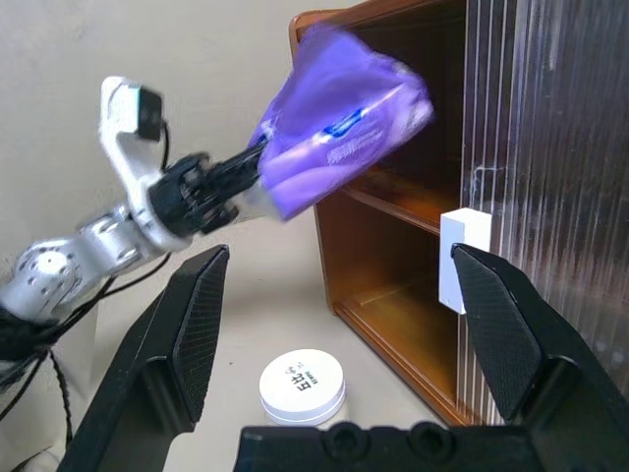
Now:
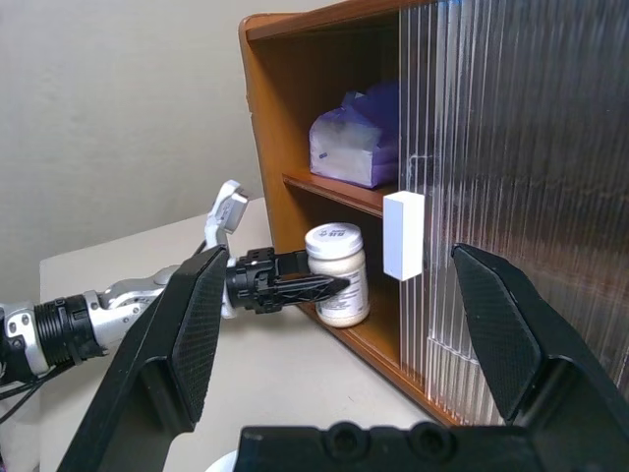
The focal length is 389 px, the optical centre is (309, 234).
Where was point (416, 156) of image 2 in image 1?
[482, 168]
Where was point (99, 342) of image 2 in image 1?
hidden
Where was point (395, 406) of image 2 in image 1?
hidden
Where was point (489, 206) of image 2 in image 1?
[579, 232]
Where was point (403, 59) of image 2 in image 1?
[470, 50]
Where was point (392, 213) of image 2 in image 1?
[451, 235]
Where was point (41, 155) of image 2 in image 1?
hidden
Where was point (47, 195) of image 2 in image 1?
[114, 196]
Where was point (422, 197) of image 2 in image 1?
[488, 216]
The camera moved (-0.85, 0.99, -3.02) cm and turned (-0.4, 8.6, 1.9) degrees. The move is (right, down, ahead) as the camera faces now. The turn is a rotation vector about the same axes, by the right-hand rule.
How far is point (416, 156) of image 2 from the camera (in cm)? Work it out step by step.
Same point in image 1: (482, 168)
Lens distortion: small
Corrected for the turn = (482, 168) rotated by (0.4, -8.6, -1.9) degrees = (414, 164)
Parallax in y = 164 − 156 = 8 px, too small to triangulate
Depth ≈ 24.0 cm
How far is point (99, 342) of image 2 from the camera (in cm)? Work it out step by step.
Same point in image 1: hidden, so can't triangulate
Depth ≈ 33.0 cm
